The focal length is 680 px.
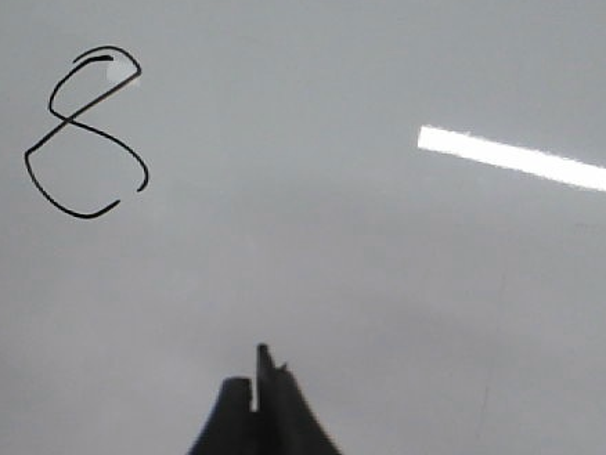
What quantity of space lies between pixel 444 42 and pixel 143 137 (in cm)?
17.1

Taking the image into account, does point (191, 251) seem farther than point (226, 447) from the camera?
Yes

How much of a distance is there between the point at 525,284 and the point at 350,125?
0.386 ft

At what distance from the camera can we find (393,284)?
0.36 meters

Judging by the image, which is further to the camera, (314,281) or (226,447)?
(314,281)

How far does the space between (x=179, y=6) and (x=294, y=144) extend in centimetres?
10.1

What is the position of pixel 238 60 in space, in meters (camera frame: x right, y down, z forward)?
(-0.035, -0.091, 0.372)

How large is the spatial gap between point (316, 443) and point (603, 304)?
11.26 inches

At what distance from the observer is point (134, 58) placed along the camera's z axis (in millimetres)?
385

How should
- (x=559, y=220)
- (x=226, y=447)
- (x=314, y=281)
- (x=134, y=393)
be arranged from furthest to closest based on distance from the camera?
(x=134, y=393) > (x=314, y=281) > (x=559, y=220) > (x=226, y=447)

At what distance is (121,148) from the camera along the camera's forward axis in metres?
0.39

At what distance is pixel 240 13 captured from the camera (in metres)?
0.37

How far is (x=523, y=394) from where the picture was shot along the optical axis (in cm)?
34.6

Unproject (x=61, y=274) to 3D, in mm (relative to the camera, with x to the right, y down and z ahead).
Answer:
(-146, 28, 403)

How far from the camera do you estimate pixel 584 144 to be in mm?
337

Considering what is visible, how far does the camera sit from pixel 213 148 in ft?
1.24

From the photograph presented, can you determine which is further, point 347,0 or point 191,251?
point 191,251

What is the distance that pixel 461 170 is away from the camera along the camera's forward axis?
349 millimetres

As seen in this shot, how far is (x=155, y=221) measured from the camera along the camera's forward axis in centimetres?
38.7

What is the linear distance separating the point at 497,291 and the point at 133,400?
0.21m

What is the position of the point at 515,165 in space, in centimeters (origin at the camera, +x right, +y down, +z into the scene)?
(10.3, -3.0, 34.4)

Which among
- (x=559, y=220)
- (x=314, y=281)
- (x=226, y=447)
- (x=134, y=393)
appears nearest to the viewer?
(x=226, y=447)

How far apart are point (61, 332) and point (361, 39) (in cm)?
24.4
